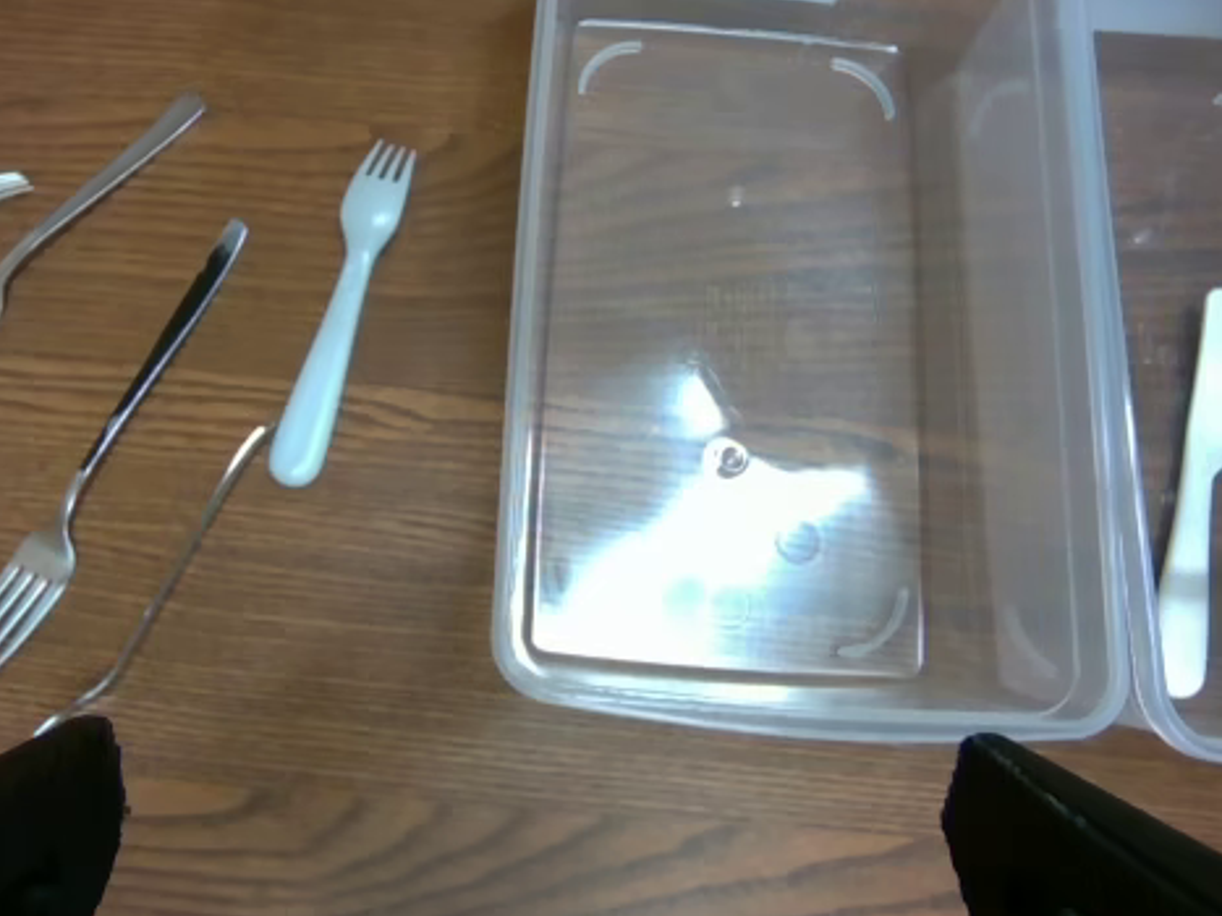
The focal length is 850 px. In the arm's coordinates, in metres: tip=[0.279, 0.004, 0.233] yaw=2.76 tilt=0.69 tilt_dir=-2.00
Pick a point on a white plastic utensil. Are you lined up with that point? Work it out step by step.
White plastic utensil: pixel (1220, 375)
Where the gripper would land, going straight down: (508, 691)
Offset right in the image ≈ 0.305 m
Offset up in the image ≈ 0.134 m
Image right, in the arm's axes = (cos(yaw), sin(yaw)) = (cos(2.76), sin(2.76)) = (-0.928, 0.372)
Image up, in the arm's axes = (-sin(yaw), cos(yaw)) = (-0.372, -0.928)
Move = offset right × image right + offset up × image up = 0.305 × (-0.928, 0.372) + 0.134 × (-0.372, -0.928) = (-0.333, -0.011) m
Target = tip + move = (0.279, 0.004) + (-0.333, -0.011) = (-0.054, -0.007) m
Distance to move = √((-0.333)² + (-0.011)²) = 0.333 m
Lined up (within 0.02 m)? 0.333 ≥ 0.02, so no
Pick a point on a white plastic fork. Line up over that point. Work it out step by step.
White plastic fork: pixel (370, 210)
Where the gripper would land, going straight down: (508, 691)
Offset right in the image ≈ -0.064 m
Offset up in the image ≈ 0.200 m
Image right, in the arm's axes = (cos(yaw), sin(yaw)) = (cos(2.76), sin(2.76)) = (-0.928, 0.372)
Image up, in the arm's axes = (-sin(yaw), cos(yaw)) = (-0.372, -0.928)
Move = offset right × image right + offset up × image up = -0.064 × (-0.928, 0.372) + 0.200 × (-0.372, -0.928) = (-0.015, -0.209) m
Target = tip + move = (0.279, 0.004) + (-0.015, -0.209) = (0.264, -0.205) m
Distance to move = √((-0.015)² + (-0.209)²) = 0.210 m
Lined up before moving (within 0.02 m)? 0.210 ≥ 0.02, so no
